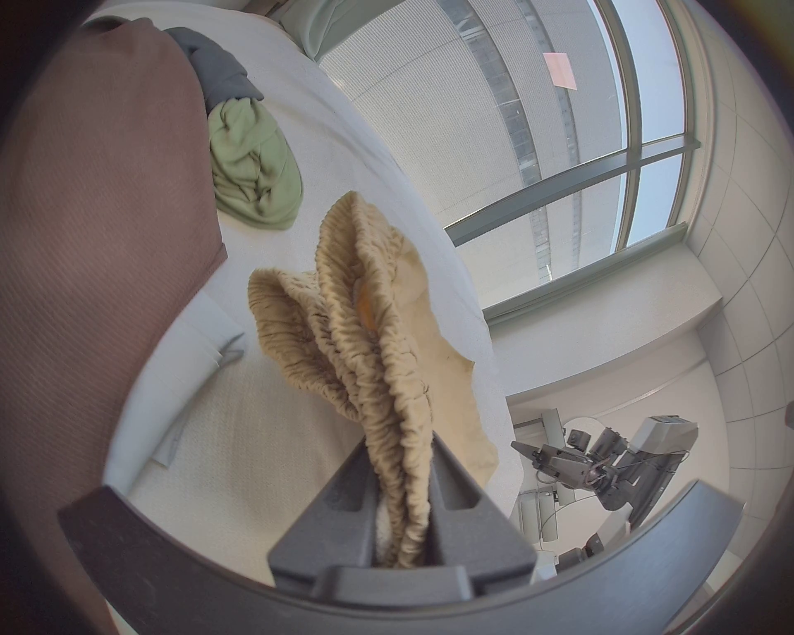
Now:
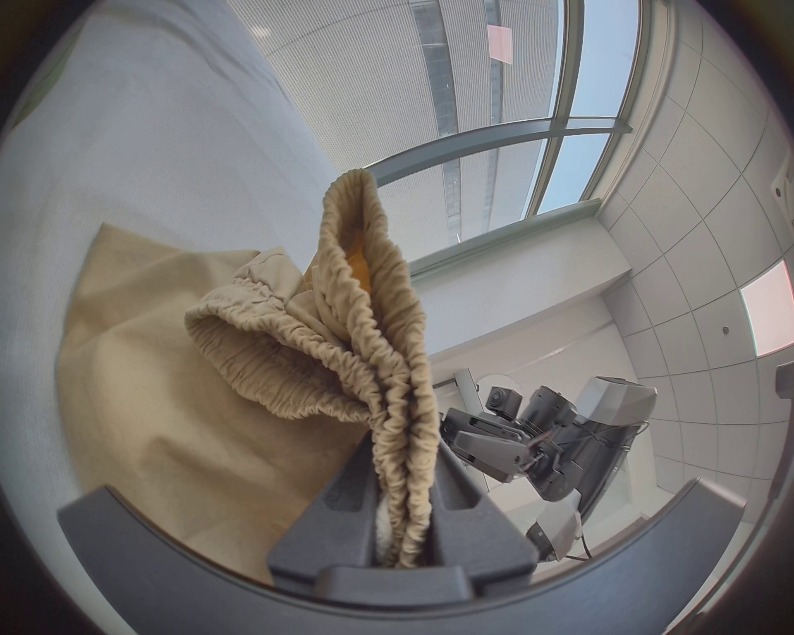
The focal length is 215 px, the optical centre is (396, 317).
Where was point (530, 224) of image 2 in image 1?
[620, 257]
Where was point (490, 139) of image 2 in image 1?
[574, 183]
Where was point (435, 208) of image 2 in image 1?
[527, 250]
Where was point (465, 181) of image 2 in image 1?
[551, 217]
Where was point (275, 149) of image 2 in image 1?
[416, 232]
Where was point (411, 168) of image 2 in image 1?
[504, 218]
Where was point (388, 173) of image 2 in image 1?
[484, 223]
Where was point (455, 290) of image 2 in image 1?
[547, 329]
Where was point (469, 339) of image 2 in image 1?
[560, 378]
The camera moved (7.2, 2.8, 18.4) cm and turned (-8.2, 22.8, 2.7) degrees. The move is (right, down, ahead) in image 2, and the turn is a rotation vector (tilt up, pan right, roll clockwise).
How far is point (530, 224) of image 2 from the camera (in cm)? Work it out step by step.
Same point in image 1: (620, 257)
Lens distortion: too large to triangulate
Depth by eye ≈ 178.5 cm
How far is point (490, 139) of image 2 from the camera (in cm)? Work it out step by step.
Same point in image 1: (574, 183)
Lens distortion: too large to triangulate
Depth by eye ≈ 102.5 cm
